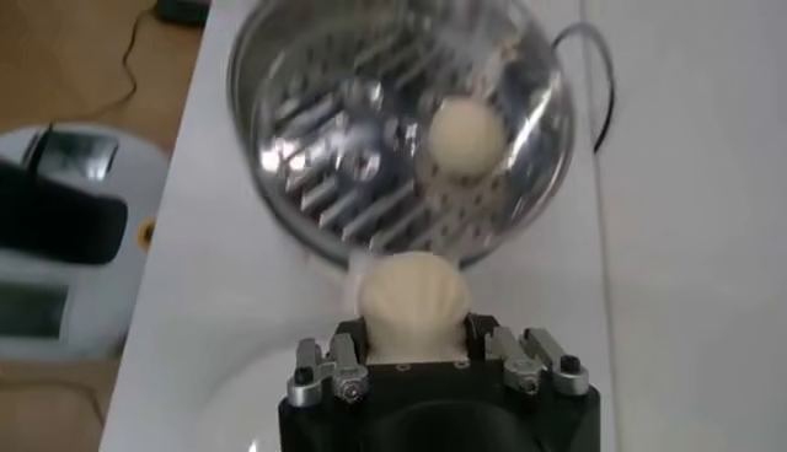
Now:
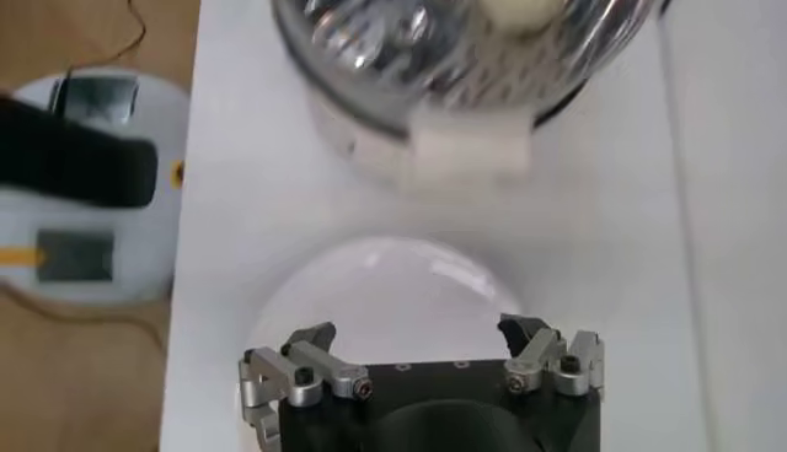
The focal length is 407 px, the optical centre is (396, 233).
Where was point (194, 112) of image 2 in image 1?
[166, 203]
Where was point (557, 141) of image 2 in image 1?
[499, 254]
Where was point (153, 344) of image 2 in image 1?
[90, 409]
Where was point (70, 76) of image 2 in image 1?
[51, 130]
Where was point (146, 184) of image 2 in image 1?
[112, 241]
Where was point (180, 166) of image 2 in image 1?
[149, 228]
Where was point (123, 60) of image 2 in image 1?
[107, 118]
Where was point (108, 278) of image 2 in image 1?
[55, 334]
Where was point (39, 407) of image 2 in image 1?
out of view
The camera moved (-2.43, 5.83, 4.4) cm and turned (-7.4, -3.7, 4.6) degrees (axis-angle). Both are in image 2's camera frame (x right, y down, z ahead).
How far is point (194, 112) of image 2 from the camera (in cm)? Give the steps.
Match in image 1: (166, 203)
Lens distortion: small
Corrected for the turn = (166, 203) rotated by (7.4, 3.7, -4.6) degrees = (193, 169)
Disparity in y = 169 - 112 = 57 px
Pixels from centre = 169 - 233 = -64 px
Depth = (focal length × move down - pixels from centre × move ahead) / disparity = (407 × 5.83 - (-64) × 4.4) / 57 = (2372.81 - (-281.6)) / 57 = 2654.41 / 57 = 46.6 cm
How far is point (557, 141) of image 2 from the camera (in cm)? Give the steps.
Match in image 1: (499, 254)
Lens distortion: small
Corrected for the turn = (499, 254) rotated by (7.4, 3.7, -4.6) degrees = (527, 192)
Disparity in y = 192 - 141 = 51 px
Pixels from centre = 192 - 233 = -41 px
Depth = (focal length × move down - pixels from centre × move ahead) / disparity = (407 × 5.83 - (-41) × 4.4) / 51 = (2372.81 - (-180.4)) / 51 = 2553.21 / 51 = 50.1 cm
